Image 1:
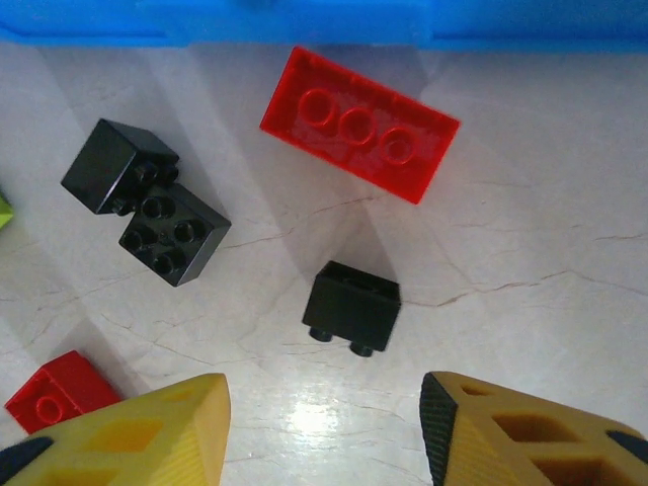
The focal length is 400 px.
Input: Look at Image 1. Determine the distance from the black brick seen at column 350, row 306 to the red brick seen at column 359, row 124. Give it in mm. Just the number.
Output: 65
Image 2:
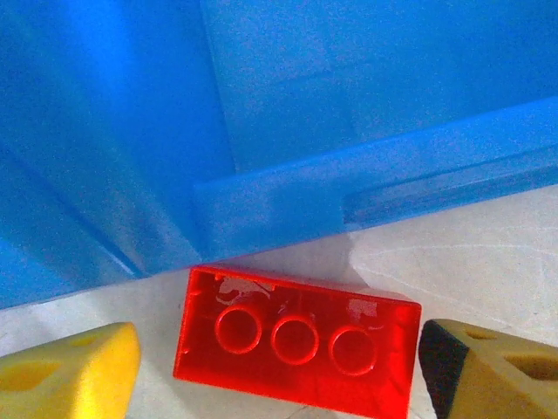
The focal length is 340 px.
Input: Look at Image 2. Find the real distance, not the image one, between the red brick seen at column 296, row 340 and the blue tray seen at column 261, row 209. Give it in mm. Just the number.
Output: 50
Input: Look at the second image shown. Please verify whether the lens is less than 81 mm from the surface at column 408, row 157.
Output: yes
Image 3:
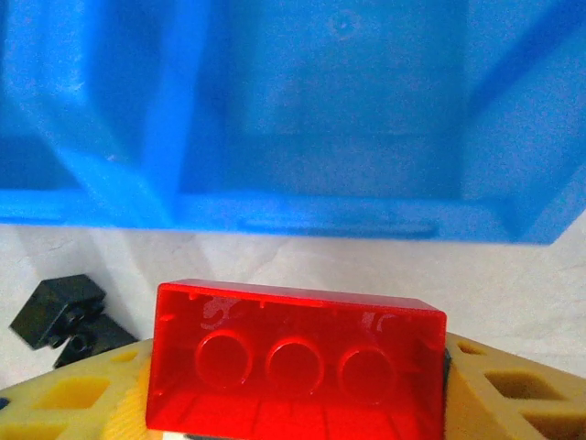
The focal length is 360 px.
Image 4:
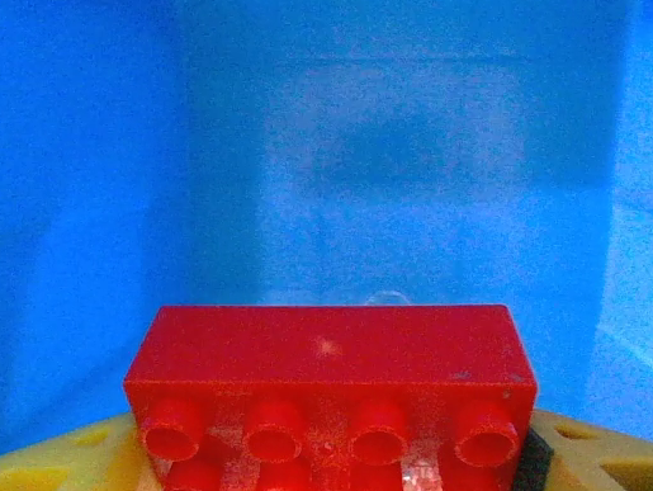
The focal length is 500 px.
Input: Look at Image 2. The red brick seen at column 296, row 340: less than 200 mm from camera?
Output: yes
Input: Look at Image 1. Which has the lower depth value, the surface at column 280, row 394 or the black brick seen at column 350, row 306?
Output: black brick seen at column 350, row 306
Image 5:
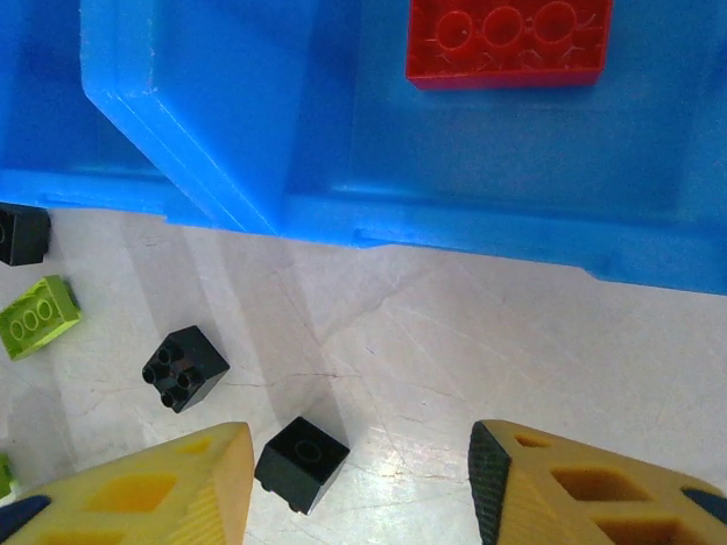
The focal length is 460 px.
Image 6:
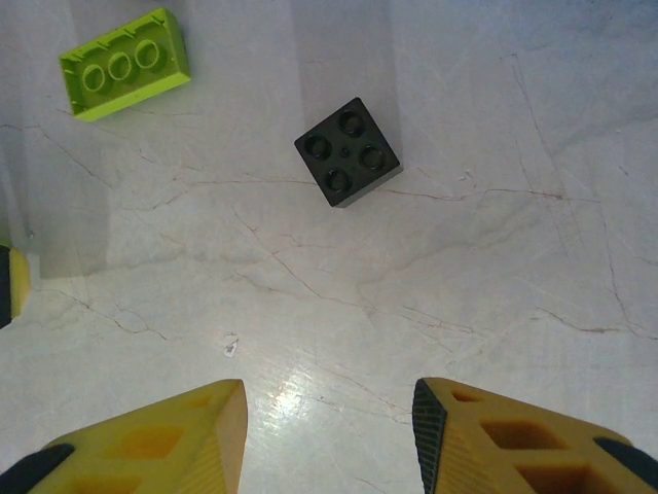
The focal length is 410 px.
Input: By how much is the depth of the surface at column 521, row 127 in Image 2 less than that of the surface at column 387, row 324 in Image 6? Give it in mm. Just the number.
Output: 116
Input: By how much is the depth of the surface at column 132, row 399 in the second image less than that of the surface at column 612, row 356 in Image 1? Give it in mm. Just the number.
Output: 38
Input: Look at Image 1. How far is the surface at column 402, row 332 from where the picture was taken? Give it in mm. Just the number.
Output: 169
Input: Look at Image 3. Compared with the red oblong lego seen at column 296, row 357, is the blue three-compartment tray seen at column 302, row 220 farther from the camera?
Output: yes
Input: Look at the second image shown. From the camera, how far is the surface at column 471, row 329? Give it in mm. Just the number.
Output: 82
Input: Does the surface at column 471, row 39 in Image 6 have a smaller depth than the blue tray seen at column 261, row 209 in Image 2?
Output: no
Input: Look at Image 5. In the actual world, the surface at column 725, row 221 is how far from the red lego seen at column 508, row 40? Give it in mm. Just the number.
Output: 95
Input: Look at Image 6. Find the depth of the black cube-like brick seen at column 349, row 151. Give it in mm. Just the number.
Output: 156
